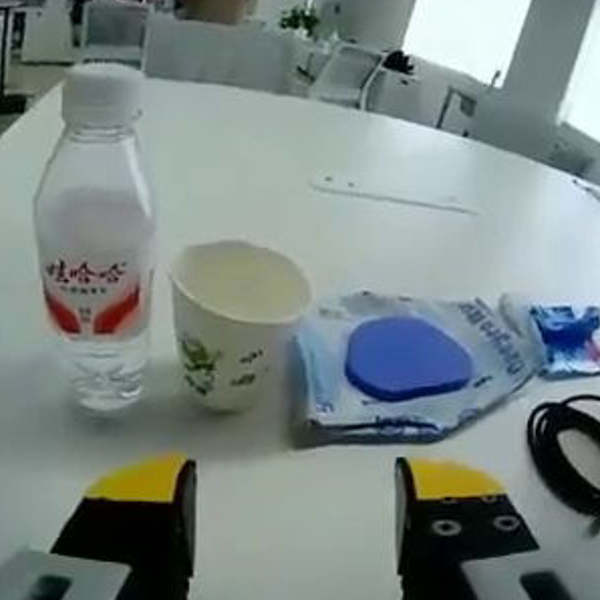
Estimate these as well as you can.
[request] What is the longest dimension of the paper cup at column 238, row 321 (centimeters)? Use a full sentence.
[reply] Measured end to end, the paper cup at column 238, row 321 is approximately 9.7 centimeters.
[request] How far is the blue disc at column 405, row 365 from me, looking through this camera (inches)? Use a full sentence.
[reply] The distance between the lens and the blue disc at column 405, row 365 is 11.6 inches.
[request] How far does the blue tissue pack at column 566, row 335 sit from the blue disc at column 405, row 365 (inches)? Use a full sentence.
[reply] Measured in 3D, the distance from the blue disc at column 405, row 365 to the blue tissue pack at column 566, row 335 is 8.3 inches.
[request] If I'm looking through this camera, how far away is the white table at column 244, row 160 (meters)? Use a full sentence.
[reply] The z-distance from the camera to the white table at column 244, row 160 is 0.579 meters.
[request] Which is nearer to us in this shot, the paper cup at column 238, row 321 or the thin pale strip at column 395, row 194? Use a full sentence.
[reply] Weighing the paper cup at column 238, row 321 against the thin pale strip at column 395, row 194 for camera distance, the nearer is the paper cup.
